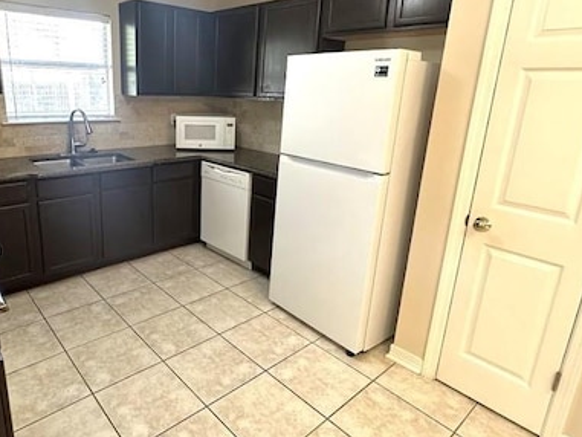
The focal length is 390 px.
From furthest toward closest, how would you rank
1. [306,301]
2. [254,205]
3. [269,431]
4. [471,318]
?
1. [254,205]
2. [306,301]
3. [471,318]
4. [269,431]

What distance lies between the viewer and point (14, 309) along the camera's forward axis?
2.47 meters

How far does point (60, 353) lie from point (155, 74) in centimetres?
245

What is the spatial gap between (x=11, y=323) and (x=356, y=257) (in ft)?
7.28

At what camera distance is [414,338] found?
2450 millimetres

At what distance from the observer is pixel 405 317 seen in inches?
96.7

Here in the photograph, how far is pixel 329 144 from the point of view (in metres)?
2.32

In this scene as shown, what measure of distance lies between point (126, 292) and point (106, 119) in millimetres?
1640

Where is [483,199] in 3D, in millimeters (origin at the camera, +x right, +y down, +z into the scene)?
(880, -103, 2067)

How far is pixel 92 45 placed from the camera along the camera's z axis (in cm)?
316

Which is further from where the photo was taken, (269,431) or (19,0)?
(19,0)

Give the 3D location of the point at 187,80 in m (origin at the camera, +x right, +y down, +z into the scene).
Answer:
(-1.02, -1.35, 3.60)

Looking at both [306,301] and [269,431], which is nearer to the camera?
[269,431]

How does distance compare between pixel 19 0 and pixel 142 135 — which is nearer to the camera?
pixel 19 0

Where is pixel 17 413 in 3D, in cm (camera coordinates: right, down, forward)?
(-131, 93, 172)

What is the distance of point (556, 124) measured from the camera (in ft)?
6.03

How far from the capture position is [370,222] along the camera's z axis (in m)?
2.25

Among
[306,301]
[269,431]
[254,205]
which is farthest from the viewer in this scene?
[254,205]

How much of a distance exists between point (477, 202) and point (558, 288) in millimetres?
472

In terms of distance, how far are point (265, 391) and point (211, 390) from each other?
0.92ft

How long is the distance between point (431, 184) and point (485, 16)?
2.64ft

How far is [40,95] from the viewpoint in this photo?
293cm

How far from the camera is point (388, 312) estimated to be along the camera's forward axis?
8.53 ft
